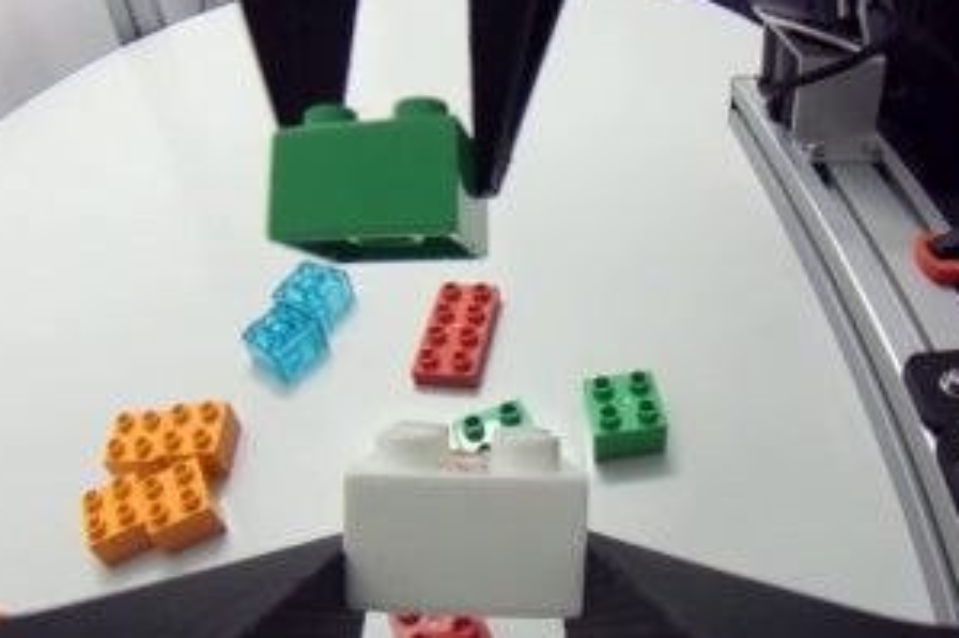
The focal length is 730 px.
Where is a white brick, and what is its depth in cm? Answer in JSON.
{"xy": [466, 524], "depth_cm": 9.6}
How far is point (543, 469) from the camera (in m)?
0.10
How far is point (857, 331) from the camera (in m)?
0.31
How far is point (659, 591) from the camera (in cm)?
6.8
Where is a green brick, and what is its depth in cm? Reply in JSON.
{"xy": [380, 177], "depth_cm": 10.8}
